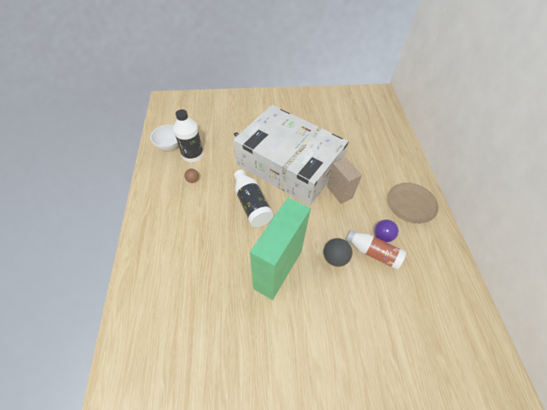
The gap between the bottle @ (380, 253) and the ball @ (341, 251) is 0.013m.
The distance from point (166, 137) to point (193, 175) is 0.210m.
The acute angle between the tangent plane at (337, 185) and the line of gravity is 0 degrees.
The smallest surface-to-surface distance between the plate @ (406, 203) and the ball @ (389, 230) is 0.045m.
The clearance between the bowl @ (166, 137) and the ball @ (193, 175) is 0.100m.
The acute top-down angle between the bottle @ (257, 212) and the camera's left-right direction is 66 degrees.
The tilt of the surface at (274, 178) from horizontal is 90 degrees.
